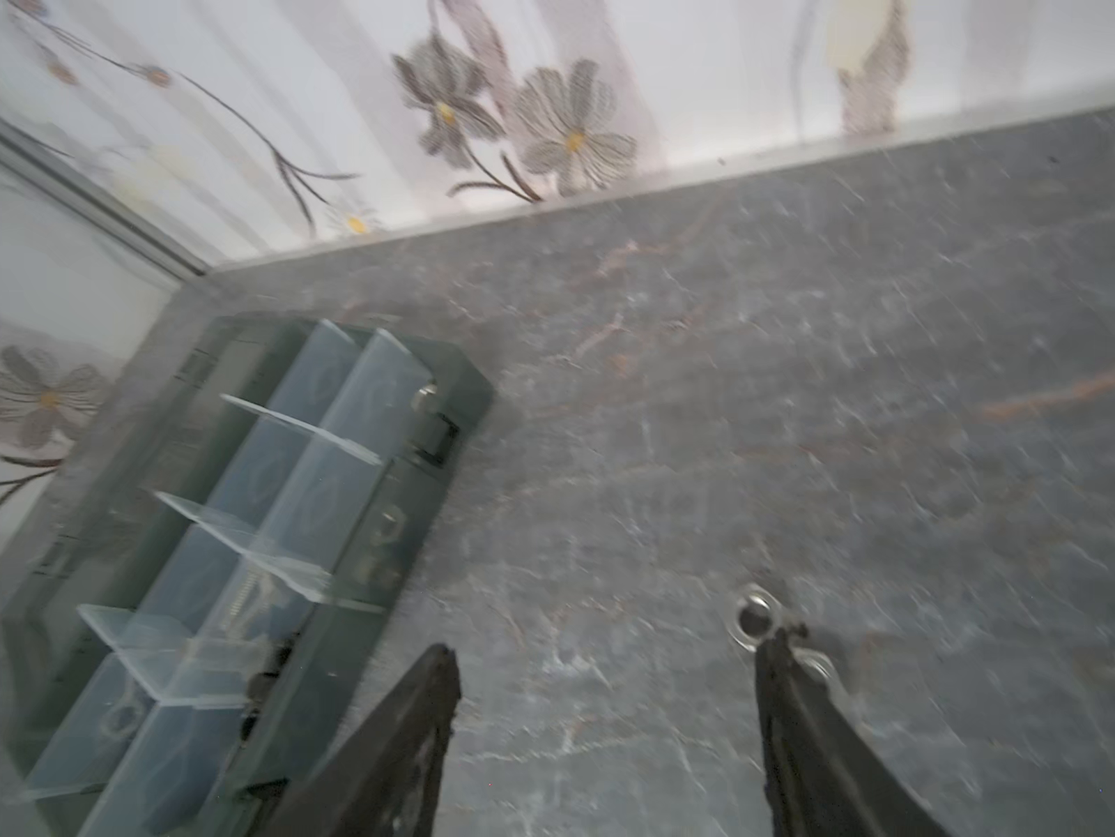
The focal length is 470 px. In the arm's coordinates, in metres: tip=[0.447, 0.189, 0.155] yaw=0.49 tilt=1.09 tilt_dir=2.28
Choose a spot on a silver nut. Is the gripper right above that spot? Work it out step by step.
Silver nut: at (753, 619)
Going straight down, the gripper lands at: (722, 710)
Offset right in the picture ≈ 0.020 m
Offset up in the picture ≈ 0.033 m
Picture right, in the arm's axes = (cos(yaw), sin(yaw)) = (cos(0.49), sin(0.49)) = (0.882, 0.471)
Picture up, in the arm's axes = (-sin(yaw), cos(yaw)) = (-0.471, 0.882)
Move = offset right * picture right + offset up * picture up = 0.020 * (0.882, 0.471) + 0.033 * (-0.471, 0.882) = (0.002, 0.039) m
New position = tip + move = (0.447, 0.189) + (0.002, 0.039) = (0.449, 0.228) m
Distance to move = sqrt(0.002^2 + 0.039^2) = 0.039 m
Lined up (within 0.02 m)? 0.039 >= 0.02, so no
